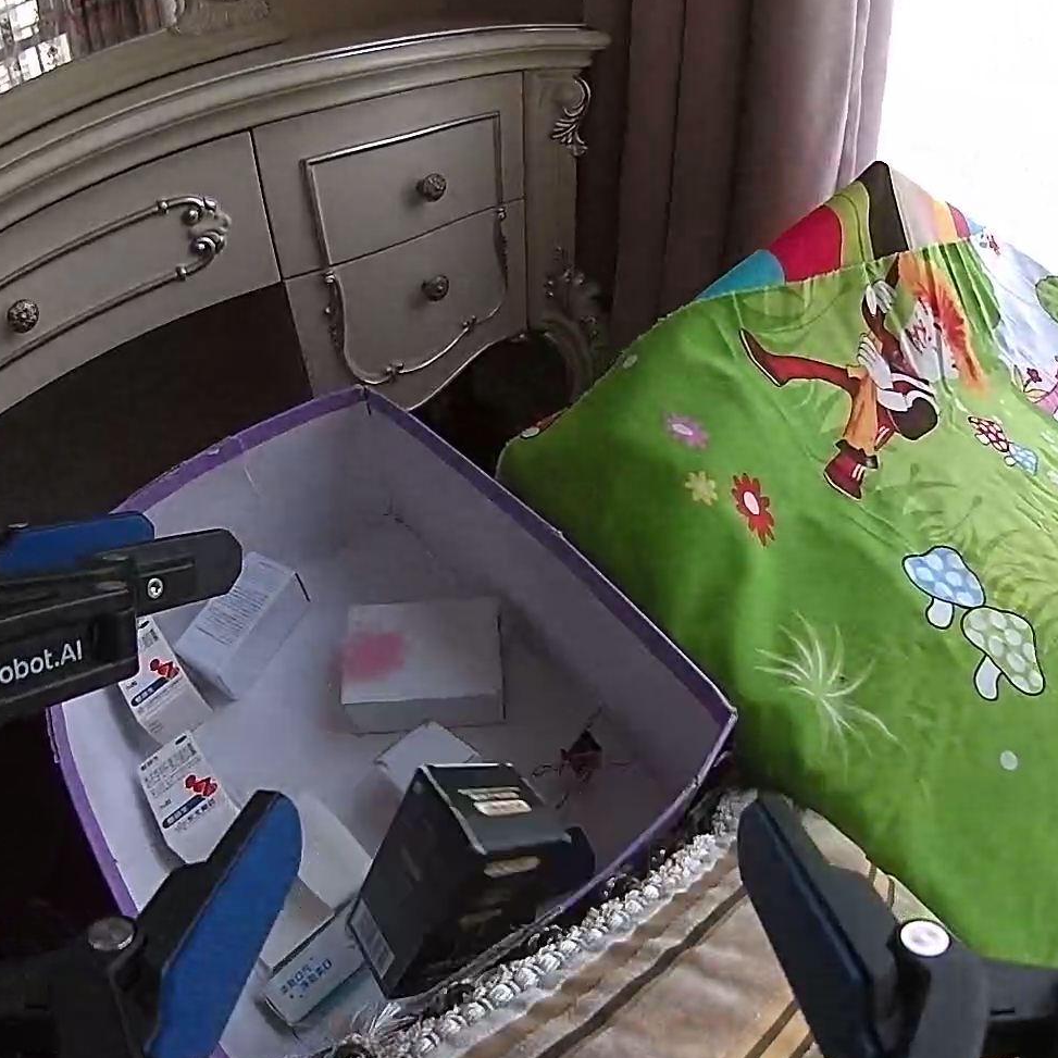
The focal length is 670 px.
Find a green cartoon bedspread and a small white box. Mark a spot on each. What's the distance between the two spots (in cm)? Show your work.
Green cartoon bedspread: pixel (905, 493), depth ≈ 34.1 cm
Small white box: pixel (428, 660), depth ≈ 36.5 cm
Offset across the image ≈ 29.1 cm
Depth offset = 36.5 − 34.1 = 2.4 cm
Straight-line distance = √(offset across the image² + depth offset²) = √(29.1² + 2.4²) = 29.2 cm
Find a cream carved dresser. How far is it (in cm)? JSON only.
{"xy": [391, 178], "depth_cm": 49.1}
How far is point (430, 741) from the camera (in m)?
0.331
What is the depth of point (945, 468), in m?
0.357
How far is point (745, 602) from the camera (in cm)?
28.6
